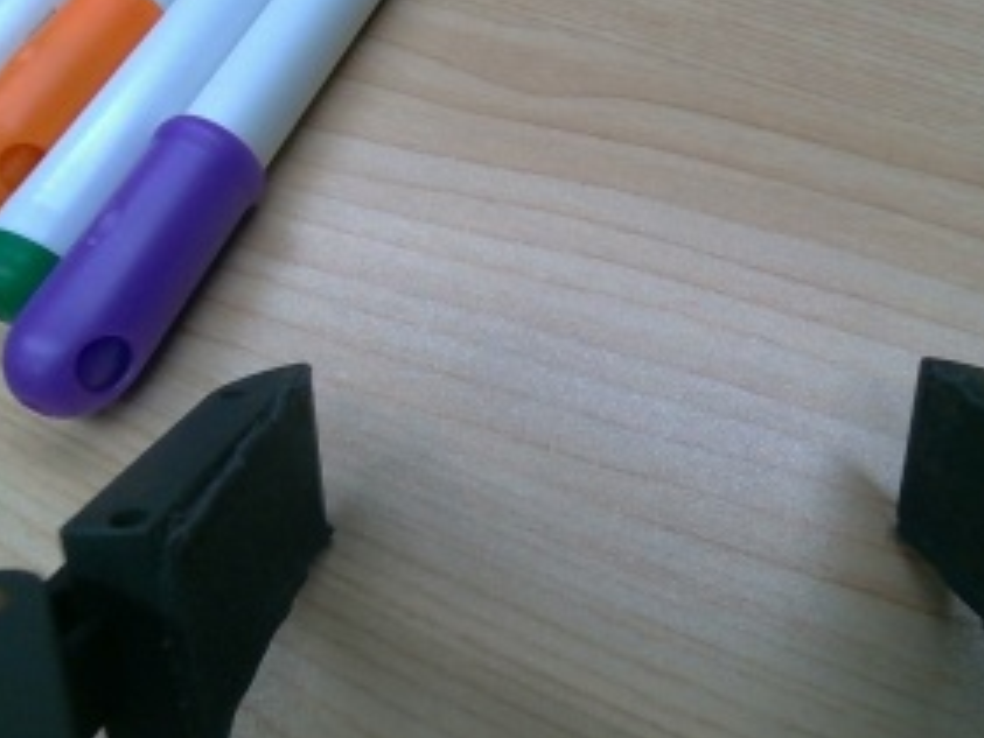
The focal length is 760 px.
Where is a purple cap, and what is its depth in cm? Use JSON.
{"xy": [99, 313], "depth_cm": 9.8}
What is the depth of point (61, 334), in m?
0.095
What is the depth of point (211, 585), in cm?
6.2
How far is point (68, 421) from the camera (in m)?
0.109
